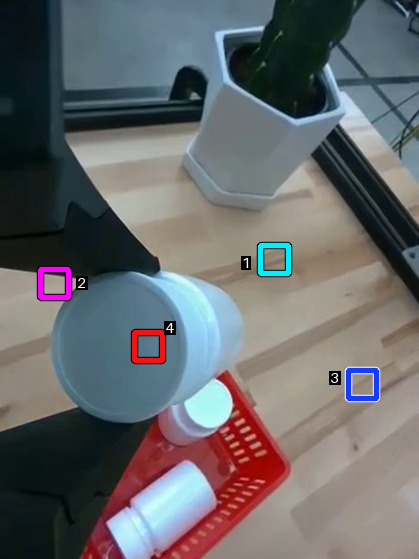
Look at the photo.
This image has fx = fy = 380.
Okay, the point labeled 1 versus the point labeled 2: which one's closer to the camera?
The point labeled 2.
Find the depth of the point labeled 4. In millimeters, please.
84 millimeters.
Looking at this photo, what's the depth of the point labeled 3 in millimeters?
390 millimeters.
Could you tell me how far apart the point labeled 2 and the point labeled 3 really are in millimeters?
326 millimeters.
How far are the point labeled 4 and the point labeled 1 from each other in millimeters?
370 millimeters.
